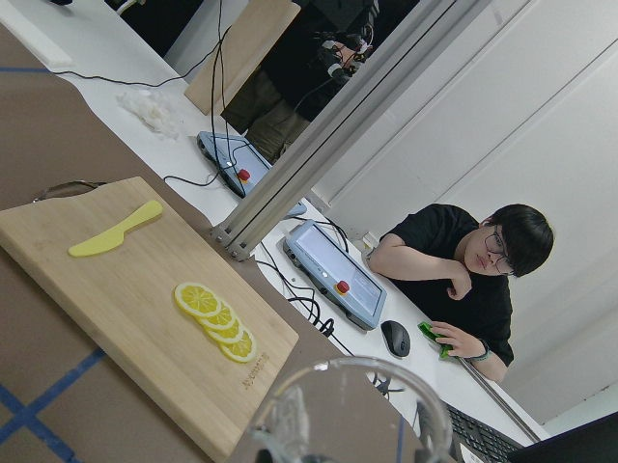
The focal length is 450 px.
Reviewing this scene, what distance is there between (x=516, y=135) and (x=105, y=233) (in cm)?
227.9

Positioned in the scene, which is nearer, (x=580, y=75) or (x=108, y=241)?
(x=108, y=241)

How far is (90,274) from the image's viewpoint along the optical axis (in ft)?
1.510

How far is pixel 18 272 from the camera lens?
42.7 cm

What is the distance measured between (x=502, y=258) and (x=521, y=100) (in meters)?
1.396

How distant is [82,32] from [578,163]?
7.498ft

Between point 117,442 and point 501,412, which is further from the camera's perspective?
point 501,412

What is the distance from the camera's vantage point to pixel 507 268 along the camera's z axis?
1.213 meters

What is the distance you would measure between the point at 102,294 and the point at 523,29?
7.763 ft

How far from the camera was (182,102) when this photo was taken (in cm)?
124.4

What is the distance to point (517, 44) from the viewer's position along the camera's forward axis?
2.196 metres

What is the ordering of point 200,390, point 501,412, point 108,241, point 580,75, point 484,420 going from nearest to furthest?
point 200,390 → point 108,241 → point 484,420 → point 501,412 → point 580,75

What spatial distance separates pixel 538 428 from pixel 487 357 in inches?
12.41

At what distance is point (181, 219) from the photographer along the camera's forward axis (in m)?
0.636

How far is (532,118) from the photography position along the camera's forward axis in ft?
7.461

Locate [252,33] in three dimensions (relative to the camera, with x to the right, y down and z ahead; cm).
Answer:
(-15.6, -53.2, 120.5)

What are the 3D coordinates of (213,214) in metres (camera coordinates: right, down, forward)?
(-0.205, -0.033, 0.952)

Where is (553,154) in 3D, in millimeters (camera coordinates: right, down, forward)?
(1260, -390, 2307)

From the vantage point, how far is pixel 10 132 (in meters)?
0.549

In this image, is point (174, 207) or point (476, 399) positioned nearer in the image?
point (174, 207)

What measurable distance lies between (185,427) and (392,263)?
0.968m

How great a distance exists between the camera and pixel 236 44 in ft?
4.007

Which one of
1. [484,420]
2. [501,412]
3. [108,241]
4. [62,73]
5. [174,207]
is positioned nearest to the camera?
[108,241]
